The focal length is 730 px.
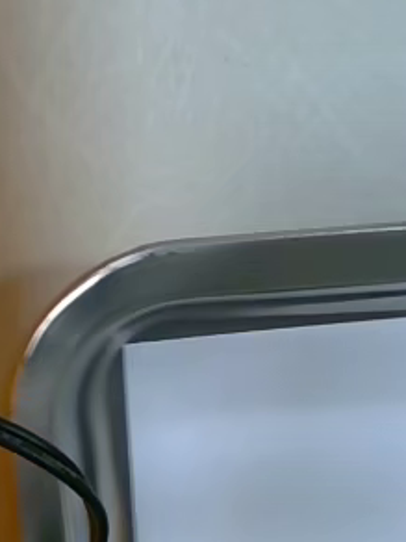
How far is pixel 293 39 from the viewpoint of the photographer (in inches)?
6.96

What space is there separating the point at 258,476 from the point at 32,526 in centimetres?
6.4

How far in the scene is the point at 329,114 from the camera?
181 mm

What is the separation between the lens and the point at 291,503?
0.626ft

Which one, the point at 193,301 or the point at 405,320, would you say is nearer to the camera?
the point at 193,301

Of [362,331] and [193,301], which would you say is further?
[362,331]

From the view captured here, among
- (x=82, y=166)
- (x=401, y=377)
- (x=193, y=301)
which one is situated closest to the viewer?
(x=193, y=301)

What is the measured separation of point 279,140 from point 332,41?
2.4 centimetres

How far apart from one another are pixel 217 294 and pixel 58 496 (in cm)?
5.4

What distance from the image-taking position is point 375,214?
18.6cm

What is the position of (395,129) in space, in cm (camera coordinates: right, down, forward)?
(4.4, -3.2, 18.4)

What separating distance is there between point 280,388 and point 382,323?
0.096 ft

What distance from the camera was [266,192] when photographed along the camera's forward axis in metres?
0.180

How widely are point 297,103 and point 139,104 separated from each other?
0.036m

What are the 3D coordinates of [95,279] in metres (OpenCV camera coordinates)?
(-0.021, 0.002, 0.145)

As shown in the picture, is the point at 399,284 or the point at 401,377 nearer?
the point at 399,284

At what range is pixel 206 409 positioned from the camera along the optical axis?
18.3cm

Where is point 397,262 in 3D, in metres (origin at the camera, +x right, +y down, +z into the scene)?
(0.038, -0.001, 0.155)

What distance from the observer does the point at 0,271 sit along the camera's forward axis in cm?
17.0

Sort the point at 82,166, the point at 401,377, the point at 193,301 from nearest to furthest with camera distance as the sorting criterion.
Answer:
the point at 193,301
the point at 82,166
the point at 401,377

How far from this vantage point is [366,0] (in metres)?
0.179

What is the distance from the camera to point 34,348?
0.144m

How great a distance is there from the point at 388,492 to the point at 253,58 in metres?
0.114
